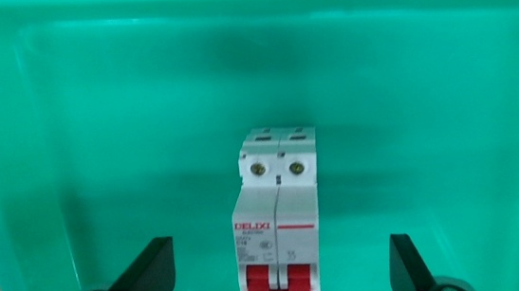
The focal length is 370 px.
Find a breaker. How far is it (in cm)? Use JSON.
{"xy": [275, 218], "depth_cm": 14.9}
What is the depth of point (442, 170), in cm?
21.2
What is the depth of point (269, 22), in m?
0.189
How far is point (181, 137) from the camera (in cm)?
20.8
